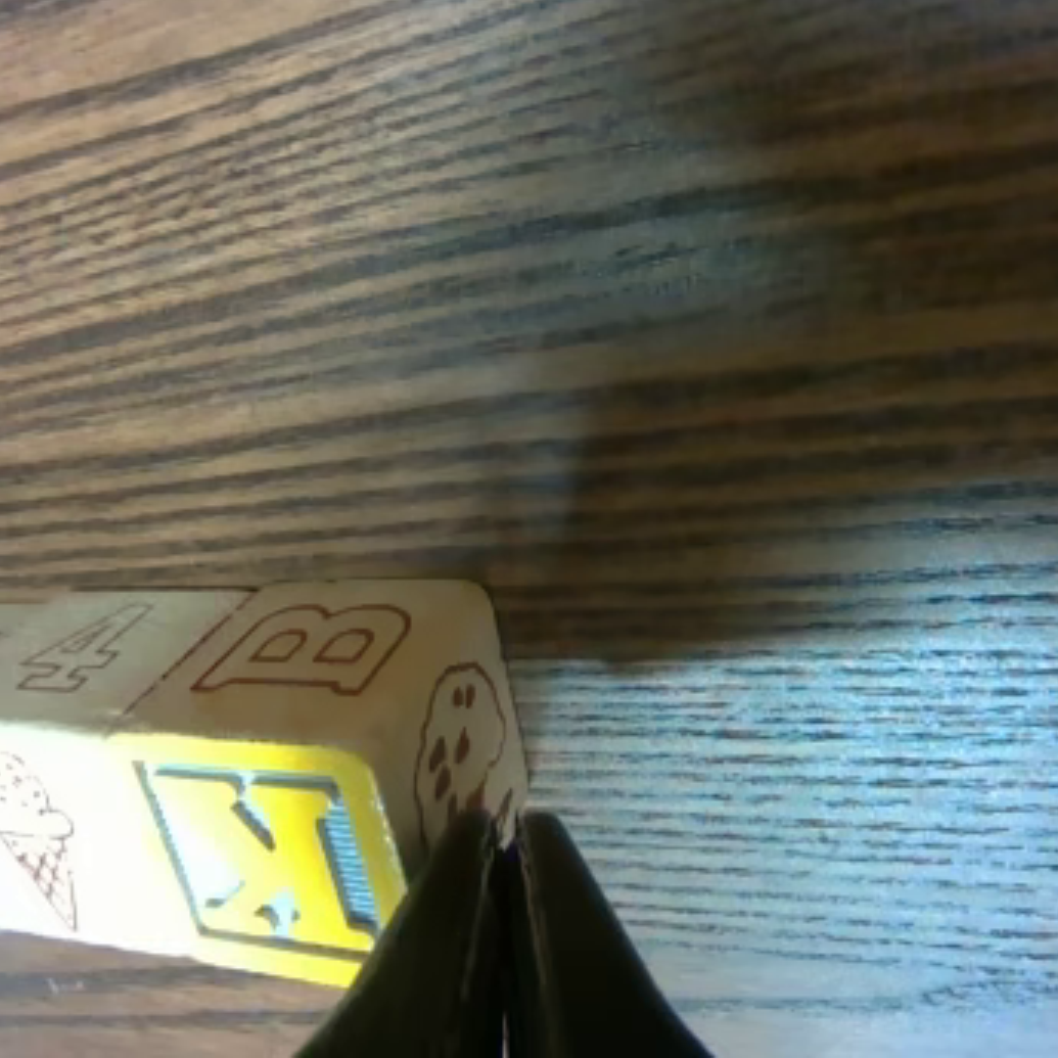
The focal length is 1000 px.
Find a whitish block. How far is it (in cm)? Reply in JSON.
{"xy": [29, 795], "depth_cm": 10.1}
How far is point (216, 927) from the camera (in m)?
0.100
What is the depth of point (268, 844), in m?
0.092
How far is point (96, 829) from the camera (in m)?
0.100
